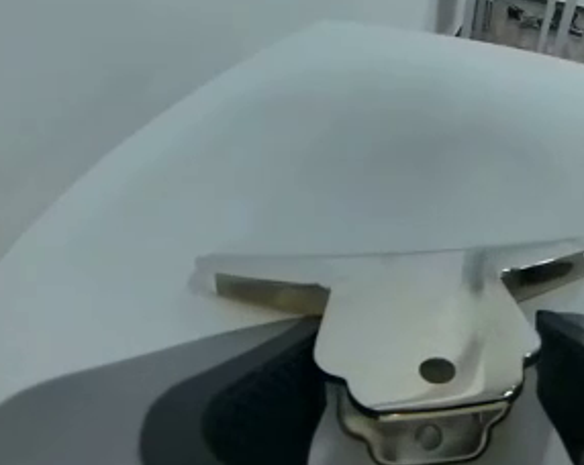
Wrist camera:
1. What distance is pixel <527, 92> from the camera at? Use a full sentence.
Measured from the camera, pixel <527, 92> is 0.170 metres away.
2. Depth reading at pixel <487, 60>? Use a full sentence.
The range from the camera to pixel <487, 60> is 0.211 metres.
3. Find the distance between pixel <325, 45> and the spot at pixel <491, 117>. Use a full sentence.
Measured point to point, pixel <325, 45> and the spot at pixel <491, 117> are 0.197 metres apart.
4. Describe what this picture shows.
A close-up wrist-camera view shows dark gripper fingers on either side of a shiny metal clip with a round hole, in front of a large white sheet or board, with a bit of cluttered background at the top right.
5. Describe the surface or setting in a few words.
A plain, pale white or grey surface indoors.
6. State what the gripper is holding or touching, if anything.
The gripper appears to be holding a shiny metal clip, like the one on a clipboard, attached to a white sheet or board.
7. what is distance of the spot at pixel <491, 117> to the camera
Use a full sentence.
The scene depth at the spot at pixel <491, 117> is 0.164 metres.
